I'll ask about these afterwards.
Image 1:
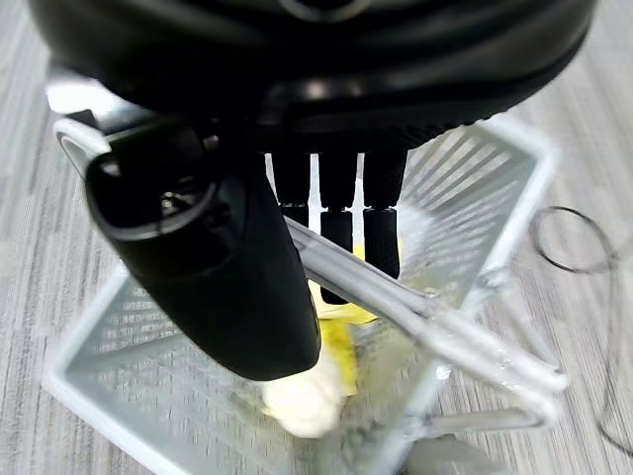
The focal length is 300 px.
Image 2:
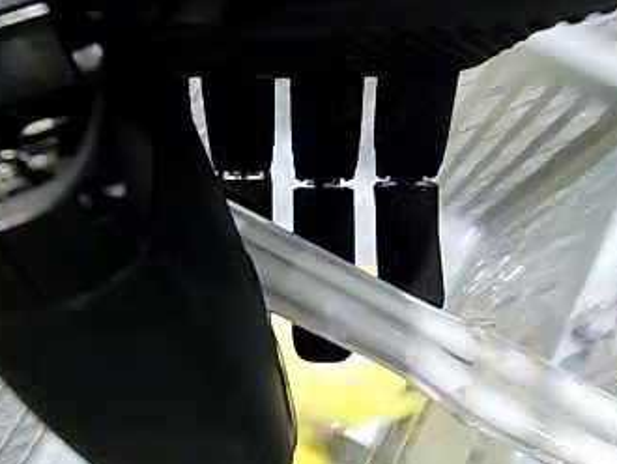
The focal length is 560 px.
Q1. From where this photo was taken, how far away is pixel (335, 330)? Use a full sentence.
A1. The camera is separated from pixel (335, 330) by 12.3 cm.

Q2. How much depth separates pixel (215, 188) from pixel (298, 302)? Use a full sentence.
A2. Along the optical axis, pixel (298, 302) lies beyond pixel (215, 188) by 4.9 cm.

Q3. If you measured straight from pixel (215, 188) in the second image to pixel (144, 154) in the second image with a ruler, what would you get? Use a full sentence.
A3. The estimated distance from pixel (144, 154) in the second image to pixel (215, 188) in the second image is 1.5 cm.

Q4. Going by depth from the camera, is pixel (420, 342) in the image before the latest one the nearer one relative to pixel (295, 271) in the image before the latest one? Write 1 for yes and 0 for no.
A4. 0

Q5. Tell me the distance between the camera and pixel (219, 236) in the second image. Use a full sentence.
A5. Seen from the camera, pixel (219, 236) in the second image lies at a depth of 7.1 cm.

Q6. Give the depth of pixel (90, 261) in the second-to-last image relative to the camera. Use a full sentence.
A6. Along the camera's viewing axis, pixel (90, 261) in the second-to-last image is 62.4 cm out.

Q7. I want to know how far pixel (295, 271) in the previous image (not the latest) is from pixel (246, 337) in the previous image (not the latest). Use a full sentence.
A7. Measured point to point, pixel (295, 271) in the previous image (not the latest) and pixel (246, 337) in the previous image (not the latest) are 2.1 cm apart.

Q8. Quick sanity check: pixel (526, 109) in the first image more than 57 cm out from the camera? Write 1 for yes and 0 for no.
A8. 1

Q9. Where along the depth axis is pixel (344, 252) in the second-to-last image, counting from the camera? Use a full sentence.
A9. Seen from the camera, pixel (344, 252) in the second-to-last image lies at a depth of 11.5 cm.

